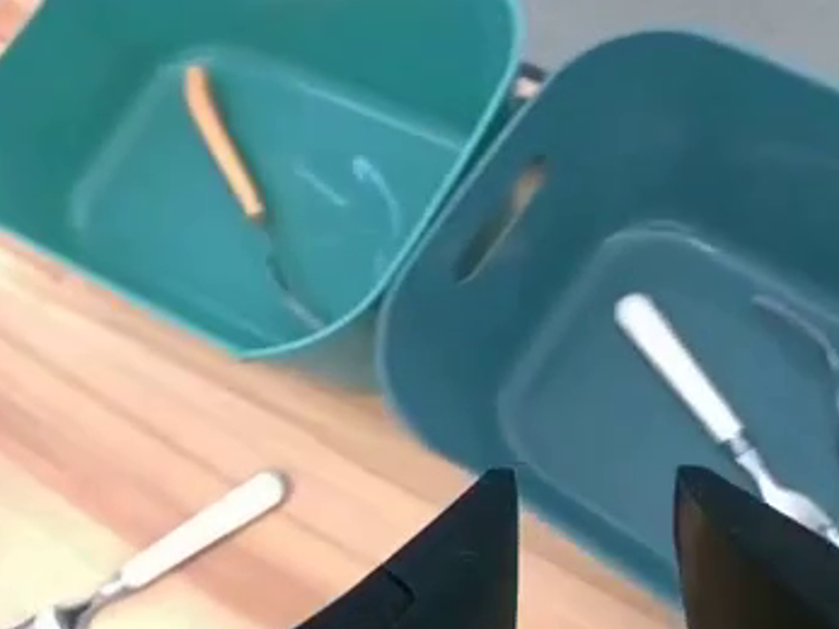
Where along the depth axis is the white handle seen at column 641, row 320, counting from the camera?
[1] 56.7 centimetres
[2] 37.5 centimetres
[3] 24.8 centimetres
[4] 85.8 centimetres
2

what's the side-to-side gap from the fingers to the white handle seen at column 641, row 320
[1] left: 4.2 centimetres
[2] right: 4.2 centimetres
2

